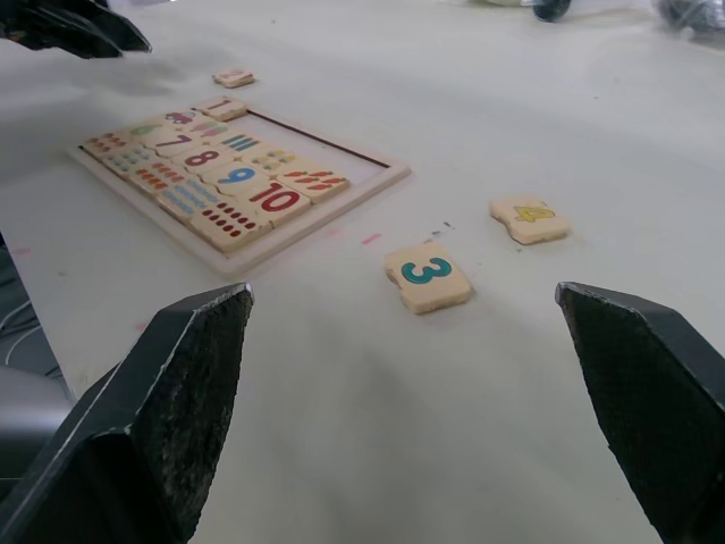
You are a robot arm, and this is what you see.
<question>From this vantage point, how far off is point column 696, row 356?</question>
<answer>6.5 centimeters.</answer>
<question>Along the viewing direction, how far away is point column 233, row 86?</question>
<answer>39.1 centimeters.</answer>
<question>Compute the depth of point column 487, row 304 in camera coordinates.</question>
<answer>17.8 centimeters.</answer>
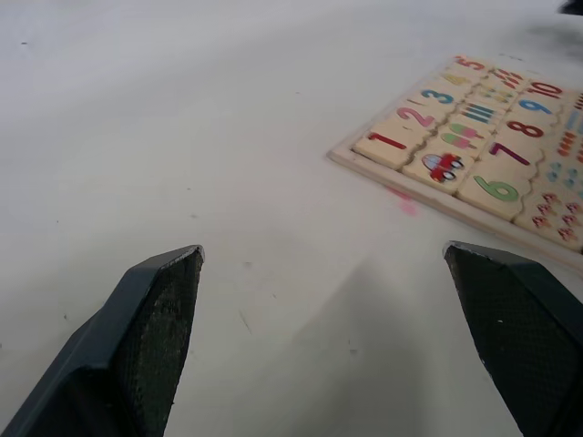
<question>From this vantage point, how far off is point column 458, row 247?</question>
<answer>9.5 centimeters.</answer>
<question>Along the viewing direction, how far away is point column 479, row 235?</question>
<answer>15.5 centimeters.</answer>
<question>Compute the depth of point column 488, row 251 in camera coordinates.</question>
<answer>8.8 centimeters.</answer>
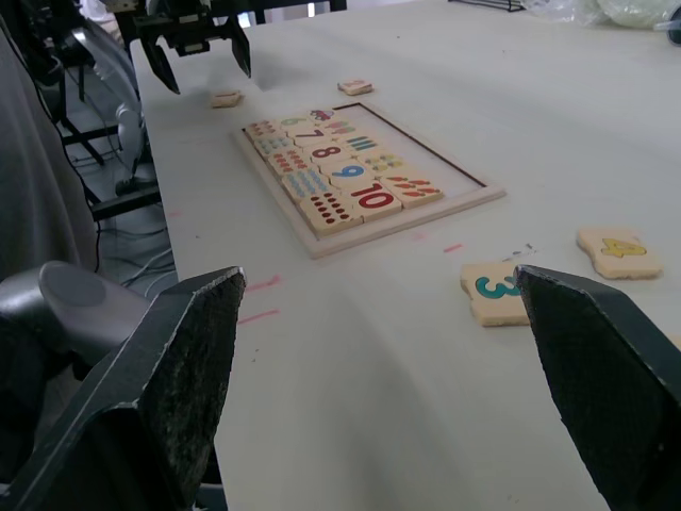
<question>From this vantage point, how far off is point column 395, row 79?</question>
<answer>45.3 centimeters.</answer>
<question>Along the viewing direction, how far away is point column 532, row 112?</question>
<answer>35.0 centimeters.</answer>
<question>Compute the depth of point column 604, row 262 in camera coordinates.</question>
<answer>19.6 centimeters.</answer>
